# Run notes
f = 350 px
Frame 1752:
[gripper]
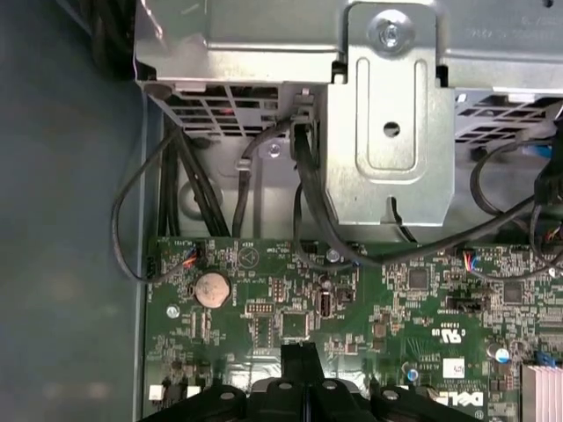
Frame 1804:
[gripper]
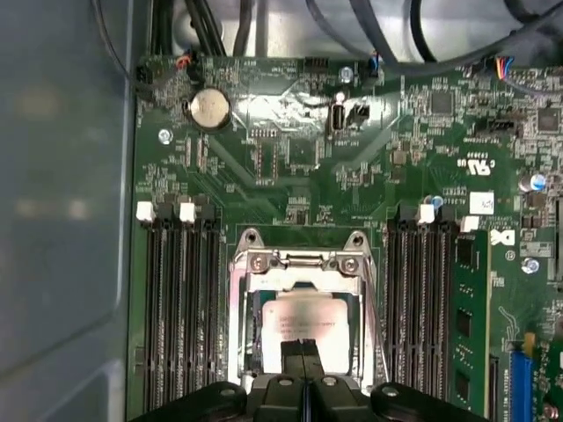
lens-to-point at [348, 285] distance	17.7 cm
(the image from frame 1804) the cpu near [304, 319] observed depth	17.3 cm
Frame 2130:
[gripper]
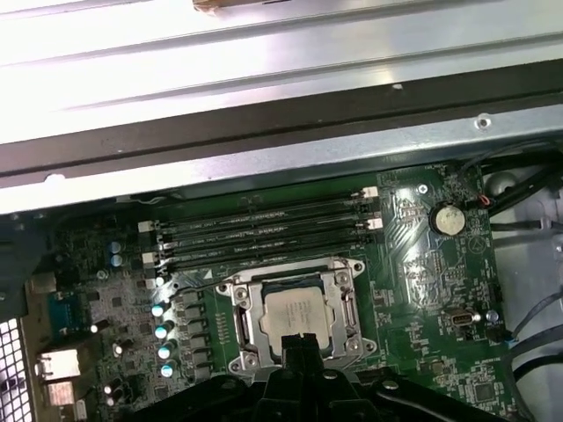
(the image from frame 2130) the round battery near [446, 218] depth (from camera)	23.5 cm
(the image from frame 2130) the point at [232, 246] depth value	24.0 cm
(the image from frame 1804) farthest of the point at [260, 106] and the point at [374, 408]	The point at [260, 106]
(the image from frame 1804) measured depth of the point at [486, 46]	17.6 cm
